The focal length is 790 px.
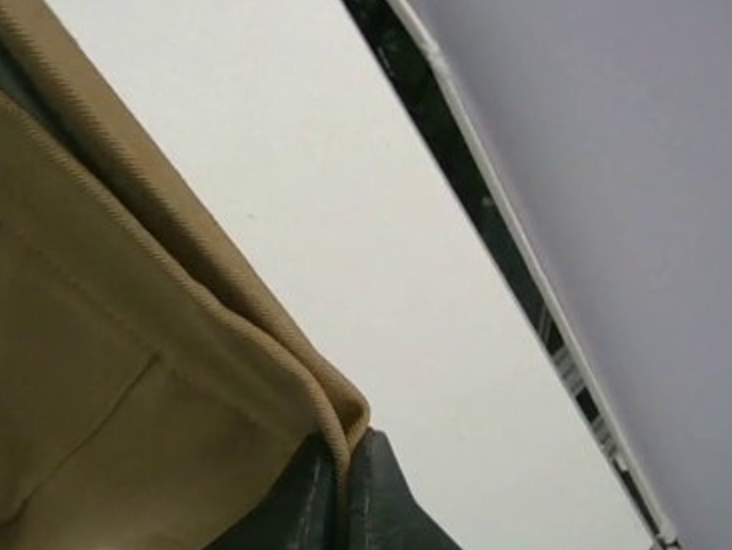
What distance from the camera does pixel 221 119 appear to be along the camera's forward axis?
1.923 feet

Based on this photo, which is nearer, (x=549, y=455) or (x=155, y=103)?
(x=155, y=103)

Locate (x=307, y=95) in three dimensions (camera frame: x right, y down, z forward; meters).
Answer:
(-0.046, -0.141, 0.638)

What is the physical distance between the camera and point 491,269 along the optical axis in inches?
27.78

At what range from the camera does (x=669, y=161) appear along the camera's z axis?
2.001 ft

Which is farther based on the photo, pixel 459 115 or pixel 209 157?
pixel 459 115

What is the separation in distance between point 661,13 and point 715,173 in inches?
4.75

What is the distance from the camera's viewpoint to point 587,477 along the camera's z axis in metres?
0.706

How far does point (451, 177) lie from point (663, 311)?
22.3 centimetres

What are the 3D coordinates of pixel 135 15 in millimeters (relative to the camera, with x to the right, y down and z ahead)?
(-161, -180, 569)

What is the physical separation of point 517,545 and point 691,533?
20.6 centimetres

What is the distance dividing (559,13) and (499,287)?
0.229 m

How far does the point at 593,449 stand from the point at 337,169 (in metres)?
0.349

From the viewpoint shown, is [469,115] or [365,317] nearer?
[365,317]

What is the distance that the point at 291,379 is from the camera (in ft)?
0.463

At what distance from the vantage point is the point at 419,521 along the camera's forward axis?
0.315ft

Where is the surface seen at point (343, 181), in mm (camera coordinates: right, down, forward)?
(-18, -73, 635)

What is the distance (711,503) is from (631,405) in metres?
0.113

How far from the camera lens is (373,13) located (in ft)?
2.429

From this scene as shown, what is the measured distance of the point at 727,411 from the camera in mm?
651

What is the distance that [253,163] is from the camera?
59.2 cm
